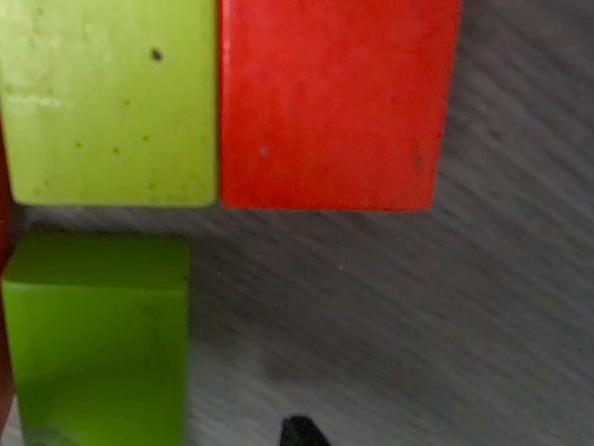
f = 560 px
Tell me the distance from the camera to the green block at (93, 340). Somewhere near 0.088 m.
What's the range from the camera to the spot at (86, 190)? It's 0.074 m away.
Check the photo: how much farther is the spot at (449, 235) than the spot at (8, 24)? About 0.038 m further away.
